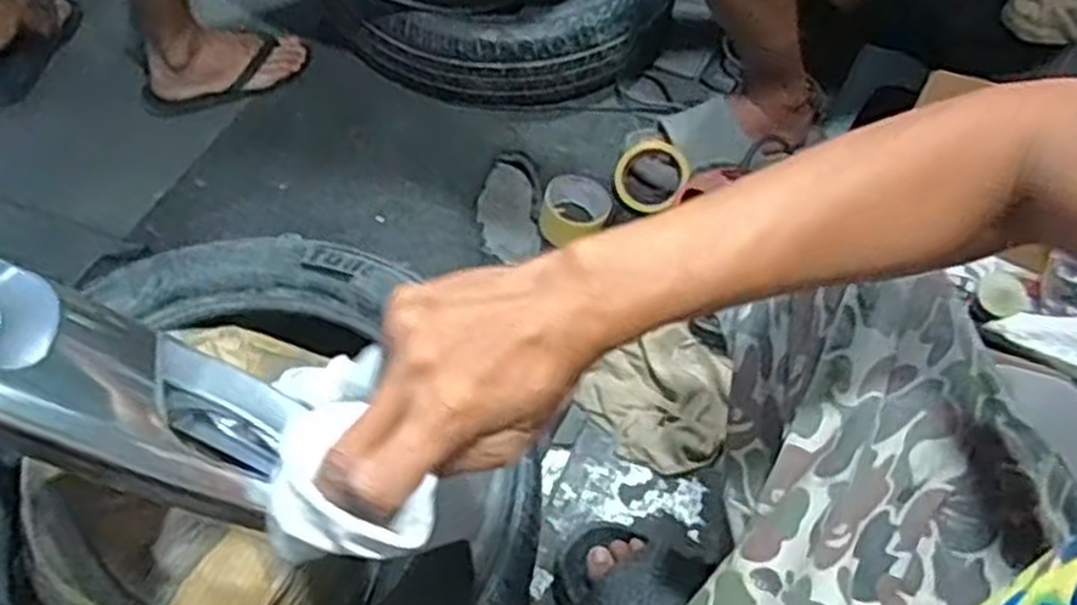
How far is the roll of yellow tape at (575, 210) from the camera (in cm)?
113.7
